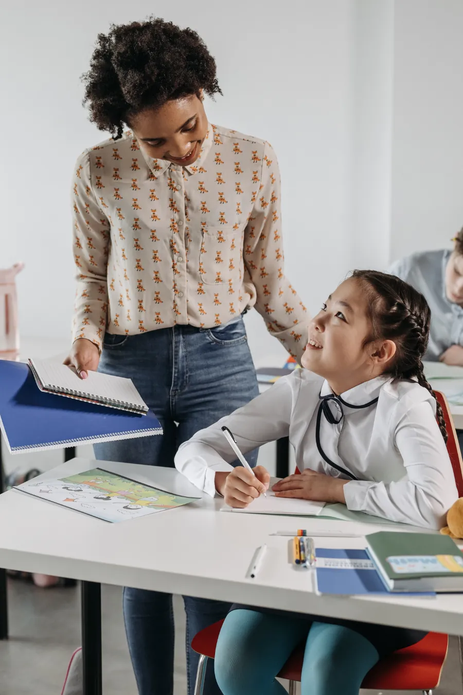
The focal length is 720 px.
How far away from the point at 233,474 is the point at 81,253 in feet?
2.21

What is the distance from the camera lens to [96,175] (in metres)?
1.54

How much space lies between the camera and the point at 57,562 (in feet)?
3.48

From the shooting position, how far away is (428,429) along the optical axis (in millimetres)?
1296

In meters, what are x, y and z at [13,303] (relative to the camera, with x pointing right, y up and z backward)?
(-0.75, 0.15, -2.47)

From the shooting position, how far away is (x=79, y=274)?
5.46 feet

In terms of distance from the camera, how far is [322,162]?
287 centimetres

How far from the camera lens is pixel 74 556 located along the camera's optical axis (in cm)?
106

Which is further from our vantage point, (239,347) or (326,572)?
(239,347)

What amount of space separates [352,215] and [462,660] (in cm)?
178

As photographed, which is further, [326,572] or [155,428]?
[155,428]

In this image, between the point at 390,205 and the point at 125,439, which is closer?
the point at 125,439

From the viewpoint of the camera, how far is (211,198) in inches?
61.1

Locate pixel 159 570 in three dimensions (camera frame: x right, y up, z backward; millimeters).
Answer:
(-102, -316, -1015)

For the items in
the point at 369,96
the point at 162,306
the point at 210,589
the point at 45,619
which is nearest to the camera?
the point at 210,589

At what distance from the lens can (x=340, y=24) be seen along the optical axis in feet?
9.11

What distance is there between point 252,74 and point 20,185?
116 cm

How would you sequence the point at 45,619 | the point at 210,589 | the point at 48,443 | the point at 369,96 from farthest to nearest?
the point at 369,96 > the point at 45,619 > the point at 48,443 > the point at 210,589

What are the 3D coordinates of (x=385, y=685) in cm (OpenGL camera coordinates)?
(25, -54, -116)

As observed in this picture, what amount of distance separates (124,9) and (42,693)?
2.59 meters

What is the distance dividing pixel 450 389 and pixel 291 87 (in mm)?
1456

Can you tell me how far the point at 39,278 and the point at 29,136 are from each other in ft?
2.07

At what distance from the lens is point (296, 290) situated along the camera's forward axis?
2992 millimetres
